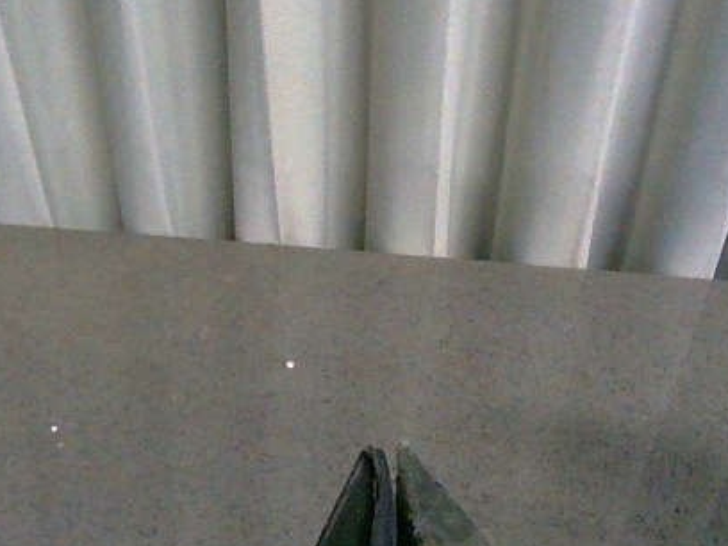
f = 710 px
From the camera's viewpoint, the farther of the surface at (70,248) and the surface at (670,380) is the surface at (70,248).
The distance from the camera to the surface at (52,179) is 26 inches.
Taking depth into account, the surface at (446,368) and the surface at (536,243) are 7 inches apart.
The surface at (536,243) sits 26 inches from the camera.
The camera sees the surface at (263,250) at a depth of 28 inches.
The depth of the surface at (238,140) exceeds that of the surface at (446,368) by 4 inches.
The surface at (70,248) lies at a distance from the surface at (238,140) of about 9 inches.
